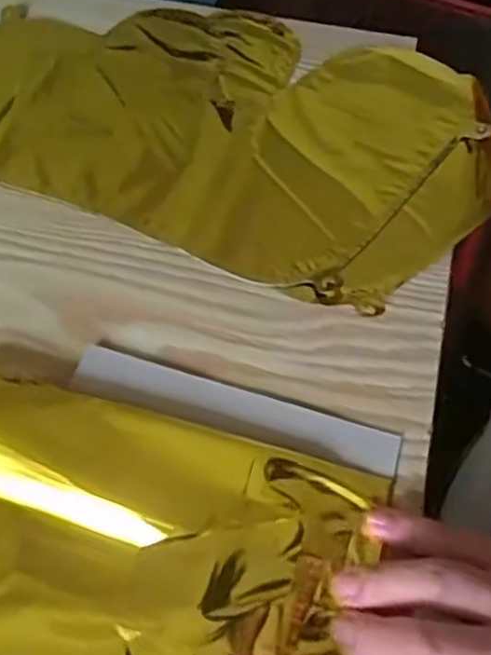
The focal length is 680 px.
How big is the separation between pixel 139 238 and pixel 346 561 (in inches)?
8.02

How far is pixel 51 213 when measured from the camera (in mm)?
407

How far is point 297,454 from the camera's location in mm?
334

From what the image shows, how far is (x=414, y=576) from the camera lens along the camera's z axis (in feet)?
0.926

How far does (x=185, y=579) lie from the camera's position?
31.2cm

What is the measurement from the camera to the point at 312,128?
0.434 metres

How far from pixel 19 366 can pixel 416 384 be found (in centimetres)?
20.5

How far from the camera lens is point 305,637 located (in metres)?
0.305

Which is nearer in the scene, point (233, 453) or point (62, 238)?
point (233, 453)

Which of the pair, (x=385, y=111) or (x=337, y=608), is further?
(x=385, y=111)

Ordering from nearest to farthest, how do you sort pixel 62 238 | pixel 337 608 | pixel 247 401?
1. pixel 337 608
2. pixel 247 401
3. pixel 62 238

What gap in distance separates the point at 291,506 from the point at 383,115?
260mm

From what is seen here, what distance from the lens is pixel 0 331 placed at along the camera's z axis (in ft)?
1.234

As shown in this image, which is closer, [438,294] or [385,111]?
[438,294]

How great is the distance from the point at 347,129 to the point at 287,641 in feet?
0.965

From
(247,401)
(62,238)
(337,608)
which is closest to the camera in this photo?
(337,608)

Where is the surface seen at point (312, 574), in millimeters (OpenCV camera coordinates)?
(29, 104, 314)

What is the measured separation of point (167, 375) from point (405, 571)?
14.3 cm

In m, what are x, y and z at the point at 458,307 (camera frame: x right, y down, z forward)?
(0.249, -0.025, 0.792)

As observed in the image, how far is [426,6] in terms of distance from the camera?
0.872m

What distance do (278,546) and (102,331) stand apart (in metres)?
0.141

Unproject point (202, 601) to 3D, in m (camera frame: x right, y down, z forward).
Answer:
(-0.018, 0.112, 0.309)

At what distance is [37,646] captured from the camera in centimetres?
30.1
